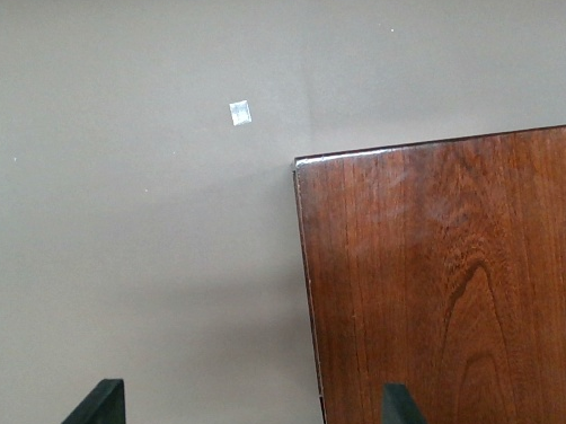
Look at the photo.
From the lens, the point at [458, 391] is about 0.409 m away.
Judging by eye, the point at [272, 319] is 0.616 m from the camera.
A string stretched from the point at [458, 391] to the point at [361, 184] would measure 0.220 m.
In camera coordinates, the point at [52, 326] has a depth of 0.613 m.
Of the point at [361, 184] and the point at [138, 417], the shallower in depth is the point at [361, 184].
The 3D distance between the point at [52, 326] and the point at [556, 65] comes to 0.787 m.
